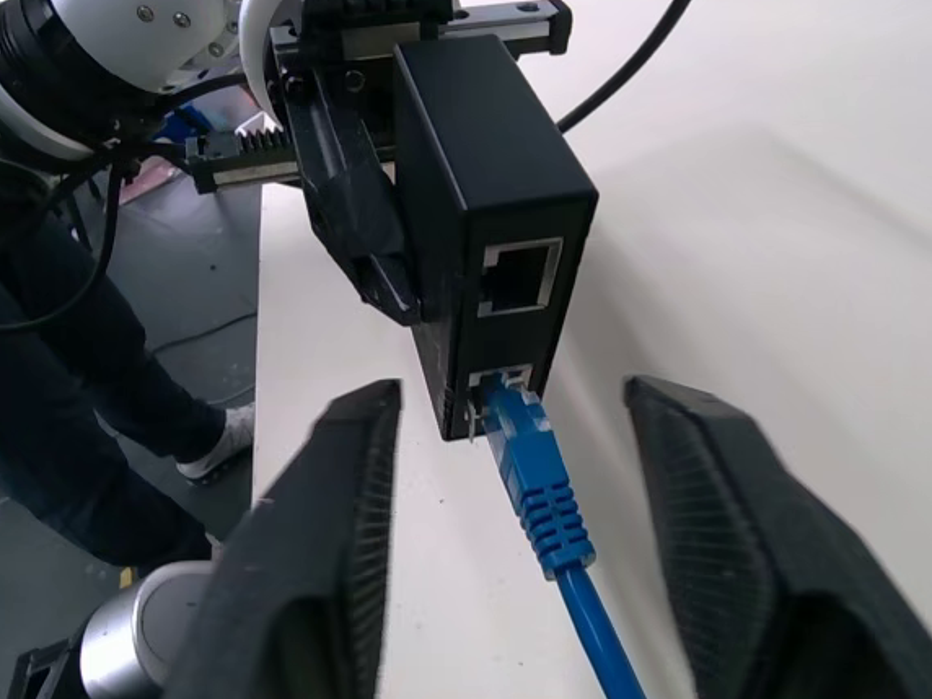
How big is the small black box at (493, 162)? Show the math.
True size ≈ 6.1 cm
Opposite edges: (479, 38), (519, 376)
Size in the image = √((519 − 479)² + (376 − 38)²) = 340 px
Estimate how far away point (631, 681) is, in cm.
9.0
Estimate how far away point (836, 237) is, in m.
0.216
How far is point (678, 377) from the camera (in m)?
0.200
